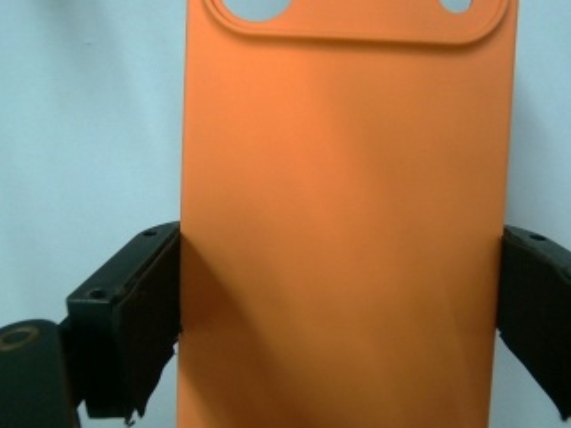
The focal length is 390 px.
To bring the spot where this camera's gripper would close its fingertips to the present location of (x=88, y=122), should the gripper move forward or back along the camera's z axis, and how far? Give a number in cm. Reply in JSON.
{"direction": "forward", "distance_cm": 5.4}

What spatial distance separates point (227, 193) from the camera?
0.259ft

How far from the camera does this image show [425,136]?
0.077 meters

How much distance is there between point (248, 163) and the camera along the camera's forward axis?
7.8 centimetres

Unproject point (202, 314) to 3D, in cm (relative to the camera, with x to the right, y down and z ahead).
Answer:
(-1.7, 2.1, 8.0)

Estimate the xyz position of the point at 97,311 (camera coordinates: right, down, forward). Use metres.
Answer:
(-0.027, 0.014, 0.057)

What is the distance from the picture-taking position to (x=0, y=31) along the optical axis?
0.173 m

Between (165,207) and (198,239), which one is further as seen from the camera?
(165,207)

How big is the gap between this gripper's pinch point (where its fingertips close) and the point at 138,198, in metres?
0.088

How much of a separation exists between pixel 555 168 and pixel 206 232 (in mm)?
147

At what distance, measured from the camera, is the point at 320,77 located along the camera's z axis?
0.252 ft

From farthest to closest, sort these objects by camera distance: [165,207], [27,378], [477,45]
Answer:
1. [165,207]
2. [477,45]
3. [27,378]

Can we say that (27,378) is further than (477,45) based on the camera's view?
No

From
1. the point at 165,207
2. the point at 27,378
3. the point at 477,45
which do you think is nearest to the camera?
the point at 27,378

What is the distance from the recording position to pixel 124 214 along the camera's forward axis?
160 mm

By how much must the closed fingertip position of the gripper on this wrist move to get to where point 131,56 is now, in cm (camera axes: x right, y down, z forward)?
(-7.9, -7.5, 5.7)

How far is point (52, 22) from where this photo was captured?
17.3 cm

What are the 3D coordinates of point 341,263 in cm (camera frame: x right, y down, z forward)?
(1.2, 1.0, 7.9)

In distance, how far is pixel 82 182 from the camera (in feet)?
0.534

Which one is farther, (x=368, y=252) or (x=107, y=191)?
(x=107, y=191)

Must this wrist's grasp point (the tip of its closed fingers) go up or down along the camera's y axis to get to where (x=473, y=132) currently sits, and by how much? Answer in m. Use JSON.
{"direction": "up", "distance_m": 0.023}

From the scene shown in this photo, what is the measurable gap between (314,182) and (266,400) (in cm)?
4.6

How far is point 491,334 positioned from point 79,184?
15.8 cm

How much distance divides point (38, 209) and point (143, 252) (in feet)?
0.385

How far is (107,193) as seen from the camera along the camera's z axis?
0.162 m

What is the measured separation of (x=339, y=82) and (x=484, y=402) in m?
0.074

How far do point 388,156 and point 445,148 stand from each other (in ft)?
0.039
